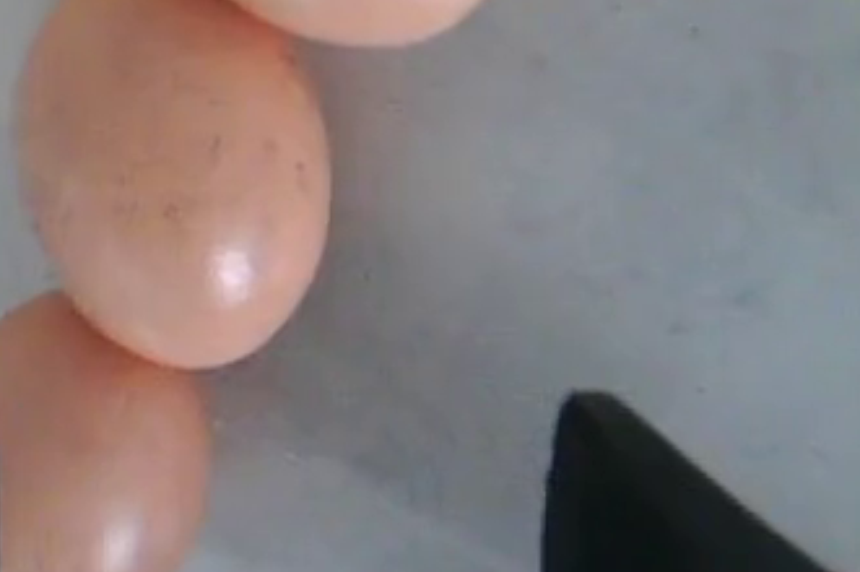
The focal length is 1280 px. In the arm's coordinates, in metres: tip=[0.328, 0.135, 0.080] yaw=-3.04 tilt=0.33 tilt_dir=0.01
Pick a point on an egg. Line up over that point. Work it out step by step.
Egg: at (94, 474)
Spot straight below the gripper: (437, 191)
Gap right in the picture ≈ -0.035 m
Gap up in the picture ≈ -0.030 m
Picture right, in the arm's axes = (cos(yaw), sin(yaw)) = (cos(-3.04), sin(-3.04)) = (-0.995, -0.101)
Picture up, in the arm's axes = (-sin(yaw), cos(yaw)) = (0.101, -0.995)
Move = gap right * picture right + gap up * picture up = -0.035 * (-0.995, -0.101) + (-0.030) * (0.101, -0.995) = (0.032, 0.033) m
Goal = tip + move = (0.328, 0.135) + (0.032, 0.033) = (0.360, 0.168) m
Length of the move = sqrt(0.032^2 + 0.033^2) = 0.046 m
Lined up already (within 0.02 m)? 0.046 >= 0.02, so no
